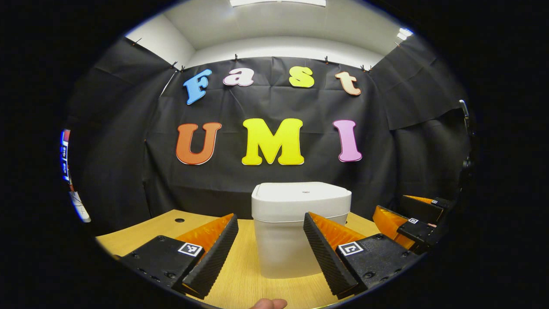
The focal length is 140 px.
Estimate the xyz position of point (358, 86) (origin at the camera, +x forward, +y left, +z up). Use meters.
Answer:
(0.802, -0.652, 0.606)

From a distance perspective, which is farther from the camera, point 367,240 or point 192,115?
point 192,115

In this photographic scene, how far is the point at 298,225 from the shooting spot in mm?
197

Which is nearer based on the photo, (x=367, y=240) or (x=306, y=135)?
(x=367, y=240)

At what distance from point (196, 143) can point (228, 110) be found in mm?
312

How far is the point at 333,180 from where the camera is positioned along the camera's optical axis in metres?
0.766

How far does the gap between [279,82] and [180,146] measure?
0.815m

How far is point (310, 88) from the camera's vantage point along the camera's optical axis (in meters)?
0.868

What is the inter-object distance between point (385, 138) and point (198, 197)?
48.72 inches

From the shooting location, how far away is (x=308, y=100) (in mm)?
861

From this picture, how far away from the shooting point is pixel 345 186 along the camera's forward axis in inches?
29.68

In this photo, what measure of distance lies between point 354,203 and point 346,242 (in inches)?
32.38

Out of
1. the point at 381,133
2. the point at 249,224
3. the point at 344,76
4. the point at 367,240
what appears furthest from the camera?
the point at 344,76

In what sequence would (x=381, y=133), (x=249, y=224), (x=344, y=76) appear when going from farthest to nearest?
(x=344, y=76), (x=381, y=133), (x=249, y=224)

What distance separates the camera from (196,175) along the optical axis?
0.699m

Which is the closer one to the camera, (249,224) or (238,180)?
(249,224)

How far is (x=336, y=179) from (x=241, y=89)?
0.903 m

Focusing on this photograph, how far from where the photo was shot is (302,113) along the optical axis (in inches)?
33.26

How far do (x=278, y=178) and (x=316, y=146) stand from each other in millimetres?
305

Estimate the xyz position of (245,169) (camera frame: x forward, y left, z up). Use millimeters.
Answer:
(752, 161, -91)

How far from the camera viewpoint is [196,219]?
0.548 metres

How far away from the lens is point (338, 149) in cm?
78.2

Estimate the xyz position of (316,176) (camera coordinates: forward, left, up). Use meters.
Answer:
(0.773, -0.246, -0.144)
